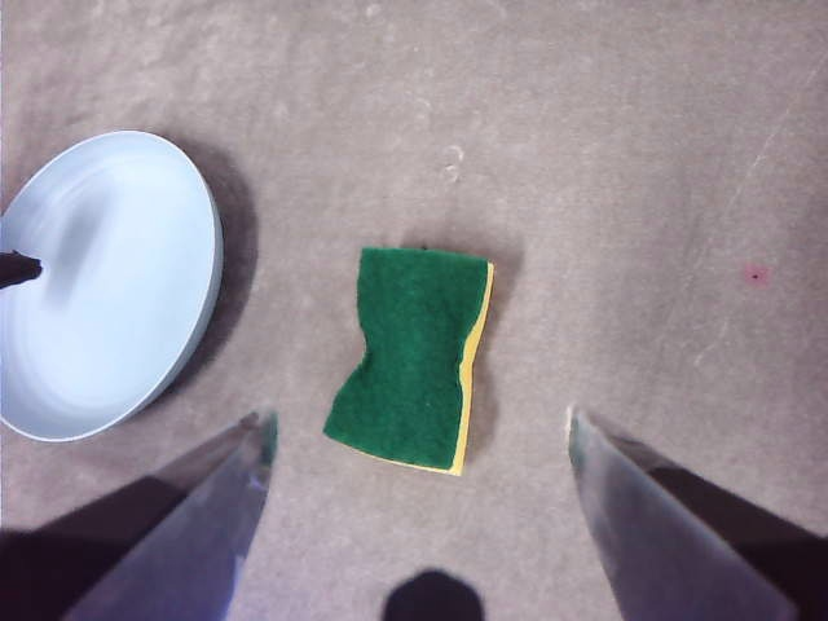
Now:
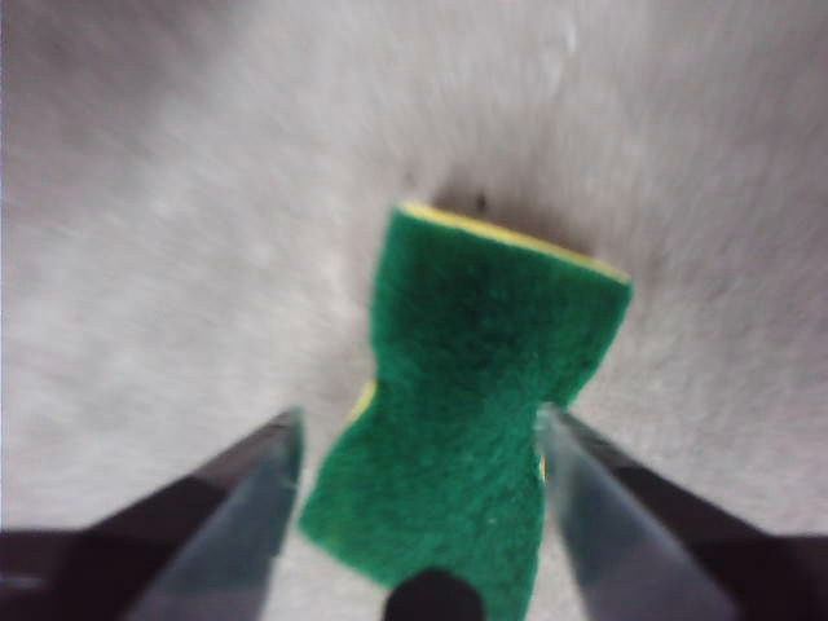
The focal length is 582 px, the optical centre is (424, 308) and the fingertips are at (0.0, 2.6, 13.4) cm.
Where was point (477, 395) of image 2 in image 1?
[412, 334]
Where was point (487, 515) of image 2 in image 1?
[425, 401]
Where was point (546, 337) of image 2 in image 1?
[446, 297]
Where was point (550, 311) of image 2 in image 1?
[445, 282]
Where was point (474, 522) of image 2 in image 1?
[418, 405]
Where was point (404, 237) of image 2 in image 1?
[368, 260]
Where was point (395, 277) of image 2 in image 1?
[366, 283]
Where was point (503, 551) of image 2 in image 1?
[436, 421]
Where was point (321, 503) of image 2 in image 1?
[336, 415]
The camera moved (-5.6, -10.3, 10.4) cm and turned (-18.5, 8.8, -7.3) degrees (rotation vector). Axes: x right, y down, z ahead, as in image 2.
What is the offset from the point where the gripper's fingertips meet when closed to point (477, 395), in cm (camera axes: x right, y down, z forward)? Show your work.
In image 1: (412, 334)
Lens distortion: small
With the camera's turn undone = (412, 334) rotated by (18.5, -8.8, 7.3) degrees = (328, 133)
Shift in y = 133 - 395 = -262 px
Pixels from centre = 133 - 308 = -175 px
Depth = (focal length · move down - pixels from centre · move ahead) / shift = (582 · (-10.3) - (-175) · 10.4) / (-262) = (-5994.6 - (-1820)) / (-262) = -4174.6 / (-262) = 15.9 cm
Right of the camera = (x - centre x) · depth / focal length = (477 - 424) · 15.9 / 582 = 1.4 cm
Down from the camera = (y - centre y) · depth / focal length = (395 - 308) · 15.9 / 582 = 2.4 cm
From the fingertips = (right, down, depth) - fingertips = (1.4, 2.4, 15.9) - (0.0, 2.6, 13.4) = (1.4, -0.2, 2.5) cm
Between the fingers? no
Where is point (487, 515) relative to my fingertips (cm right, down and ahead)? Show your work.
In image 1: (425, 401)
Lens distortion: small
With the camera's turn undone = (425, 401) rotated by (18.5, -8.8, 7.3) degrees = (334, 205)
Shift in y = 205 - 515 = -310 px
Pixels from centre = 205 - 308 = -103 px
Depth = (focal length · move down - pixels from centre · move ahead) / shift = (582 · (-10.3) - (-103) · 10.4) / (-310) = (-5994.6 - (-1071.2)) / (-310) = -4923.4 / (-310) = 15.9 cm
Right of the camera = (x - centre x) · depth / focal length = (487 - 424) · 15.9 / 582 = 1.7 cm
Down from the camera = (y - centre y) · depth / focal length = (515 - 308) · 15.9 / 582 = 5.7 cm
From the fingertips = (right, down, depth) - fingertips = (1.7, 5.7, 15.9) - (0.0, 2.6, 13.4) = (1.7, 3.1, 2.5) cm
Between the fingers? no
